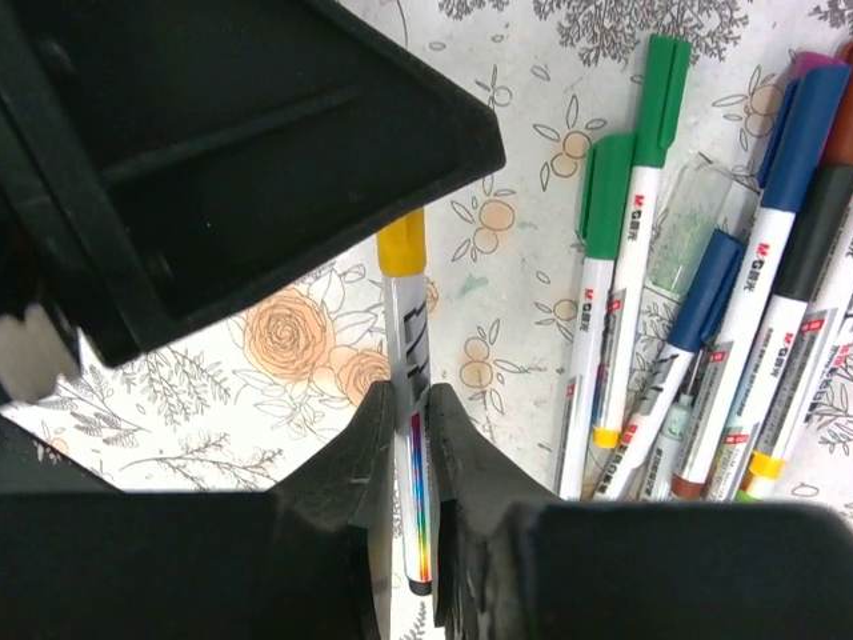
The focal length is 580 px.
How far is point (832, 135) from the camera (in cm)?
17.6
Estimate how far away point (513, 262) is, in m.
0.213
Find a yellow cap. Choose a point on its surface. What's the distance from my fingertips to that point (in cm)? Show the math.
Where the fingertips would meet: at (414, 397), depth ≈ 14.9 cm
Yellow cap: at (401, 244), depth ≈ 12.2 cm
Ahead = object depth − fingertip depth = 12.2 − 14.9 = -2.7 cm
Right of the fingertips ≈ -0.2 cm
Down from the fingertips ≈ -3.6 cm
Straight-line distance = √(ahead² + right² + down²) = √((-2.7)² + (-0.2)² + (-3.6)²) = 4.5 cm
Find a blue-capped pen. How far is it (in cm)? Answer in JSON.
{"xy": [768, 259], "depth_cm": 17.6}
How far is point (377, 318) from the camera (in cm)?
22.9
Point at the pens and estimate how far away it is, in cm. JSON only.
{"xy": [700, 307], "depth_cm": 19.2}
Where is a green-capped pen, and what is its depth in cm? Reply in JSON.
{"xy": [643, 214], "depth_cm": 19.1}
